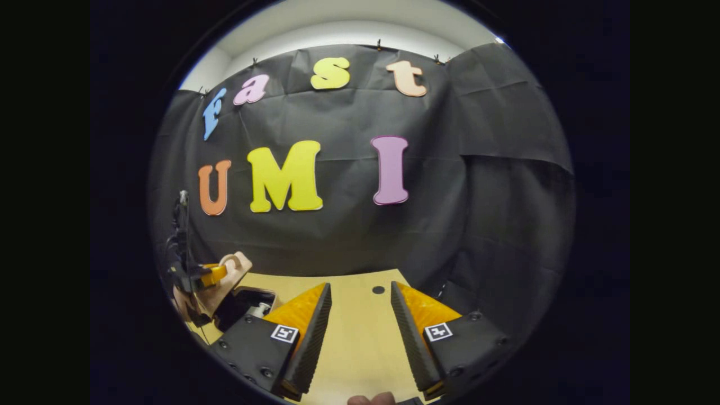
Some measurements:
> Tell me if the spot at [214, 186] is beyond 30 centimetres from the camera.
yes
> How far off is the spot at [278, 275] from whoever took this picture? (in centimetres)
82.3 centimetres
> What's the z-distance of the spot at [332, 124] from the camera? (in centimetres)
67.7 centimetres
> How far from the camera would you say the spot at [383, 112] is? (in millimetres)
688 millimetres
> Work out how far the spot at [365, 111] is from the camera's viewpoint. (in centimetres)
67.9 centimetres
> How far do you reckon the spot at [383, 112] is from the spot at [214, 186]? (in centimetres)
88.4 centimetres
